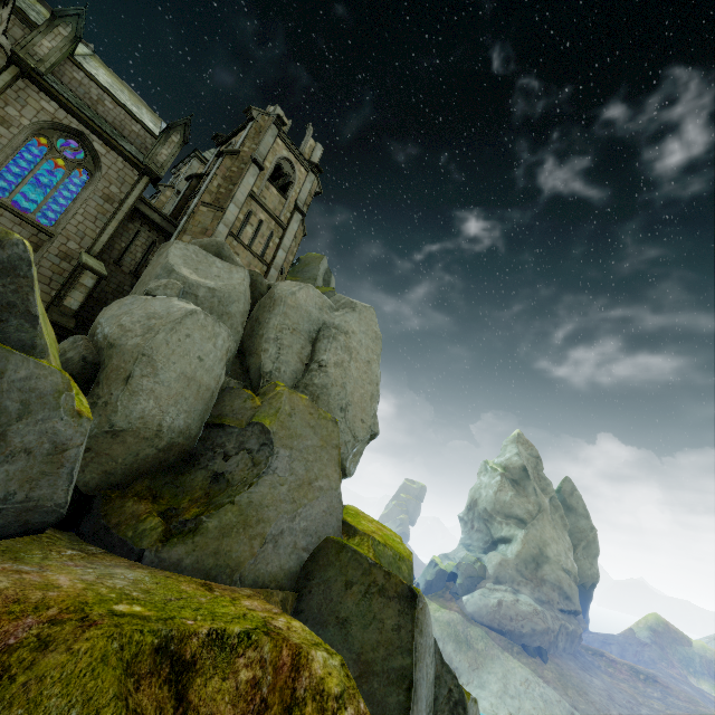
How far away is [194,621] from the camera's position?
6301 millimetres

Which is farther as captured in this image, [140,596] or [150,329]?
[150,329]

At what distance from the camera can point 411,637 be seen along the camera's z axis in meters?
9.37

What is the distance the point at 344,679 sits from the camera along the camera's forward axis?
6.60 metres

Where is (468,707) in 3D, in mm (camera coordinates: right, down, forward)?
(3226, 10164, 10375)

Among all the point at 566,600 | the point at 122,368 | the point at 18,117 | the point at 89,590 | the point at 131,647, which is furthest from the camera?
the point at 566,600

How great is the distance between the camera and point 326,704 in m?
6.10

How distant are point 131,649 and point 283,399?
9009 mm

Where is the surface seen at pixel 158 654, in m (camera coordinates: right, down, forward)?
(-3.01, 4.48, 5.39)

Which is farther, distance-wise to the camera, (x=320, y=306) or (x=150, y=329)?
(x=320, y=306)

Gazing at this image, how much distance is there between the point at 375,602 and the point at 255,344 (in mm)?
12004

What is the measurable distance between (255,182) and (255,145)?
3563 millimetres

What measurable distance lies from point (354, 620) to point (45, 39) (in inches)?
1089

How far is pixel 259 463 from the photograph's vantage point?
39.3 ft

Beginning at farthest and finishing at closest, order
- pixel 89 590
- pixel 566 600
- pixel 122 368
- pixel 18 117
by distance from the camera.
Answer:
1. pixel 566 600
2. pixel 18 117
3. pixel 122 368
4. pixel 89 590

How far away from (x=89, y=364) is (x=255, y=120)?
73.1ft

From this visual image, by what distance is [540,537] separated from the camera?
49.0m

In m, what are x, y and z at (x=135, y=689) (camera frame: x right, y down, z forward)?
(-3.06, 4.59, 4.93)

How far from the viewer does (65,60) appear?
65.6 ft

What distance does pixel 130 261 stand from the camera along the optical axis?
64.4ft

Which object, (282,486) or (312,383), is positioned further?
(312,383)

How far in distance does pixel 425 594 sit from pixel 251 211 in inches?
1864

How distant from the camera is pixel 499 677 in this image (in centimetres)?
3491
